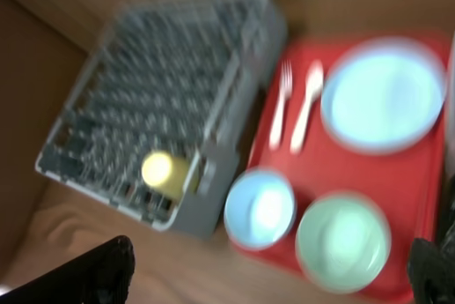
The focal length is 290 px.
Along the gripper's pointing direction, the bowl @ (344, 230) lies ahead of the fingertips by 26 cm.
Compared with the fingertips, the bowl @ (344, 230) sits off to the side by 11 cm right.
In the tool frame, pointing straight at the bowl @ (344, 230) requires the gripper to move down.
